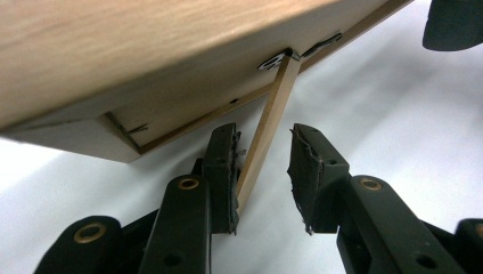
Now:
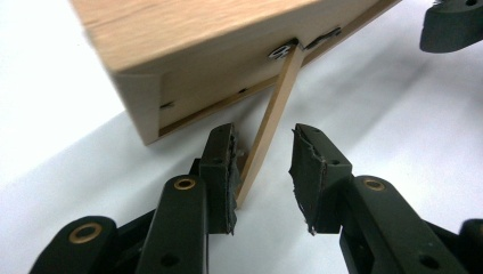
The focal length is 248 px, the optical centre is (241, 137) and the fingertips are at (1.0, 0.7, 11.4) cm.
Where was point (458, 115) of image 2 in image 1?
[464, 123]
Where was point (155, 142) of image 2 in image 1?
[137, 159]
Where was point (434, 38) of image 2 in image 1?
[441, 32]
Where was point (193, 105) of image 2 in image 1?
[173, 122]
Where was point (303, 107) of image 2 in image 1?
[299, 115]
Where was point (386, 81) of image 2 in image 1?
[386, 85]
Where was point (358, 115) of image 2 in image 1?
[356, 120]
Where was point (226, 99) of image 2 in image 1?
[216, 110]
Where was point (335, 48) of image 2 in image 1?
[335, 54]
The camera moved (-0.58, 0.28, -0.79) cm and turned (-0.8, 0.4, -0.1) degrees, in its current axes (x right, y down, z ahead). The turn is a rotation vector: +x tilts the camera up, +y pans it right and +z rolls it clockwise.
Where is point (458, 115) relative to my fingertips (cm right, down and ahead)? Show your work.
In image 1: (464, 123)
Lens distortion: small
Without the rotation = (464, 123) rotated by (0.8, -0.4, 0.1) degrees = (461, 120)
Shift in y = 120 - 115 = 5 px, too small to triangulate
Estimated depth ~ 19.3 cm
Right of the camera ~ 17.1 cm
Down from the camera ~ -1.7 cm
Offset = (right, down, depth) - fingertips = (17.1, -1.7, 19.3) - (1.0, 0.7, 11.4) = (16.1, -2.4, 7.9) cm
Is that point where the fingertips would close? no
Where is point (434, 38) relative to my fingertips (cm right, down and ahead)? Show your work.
In image 1: (441, 32)
Lens distortion: small
Without the rotation = (441, 32) rotated by (0.8, -0.4, 0.1) degrees = (440, 29)
Shift in y = 29 - 38 = -9 px, too small to triangulate
Estimated depth ~ 14.0 cm
Right of the camera = (x - centre x) * depth / focal length = (434 - 241) * 14.0 / 248 = 10.9 cm
Down from the camera = (y - centre y) * depth / focal length = (38 - 137) * 14.0 / 248 = -5.6 cm
Offset = (right, down, depth) - fingertips = (10.9, -5.6, 14.0) - (1.0, 0.7, 11.4) = (9.9, -6.3, 2.6) cm
Is that point where the fingertips would close? no
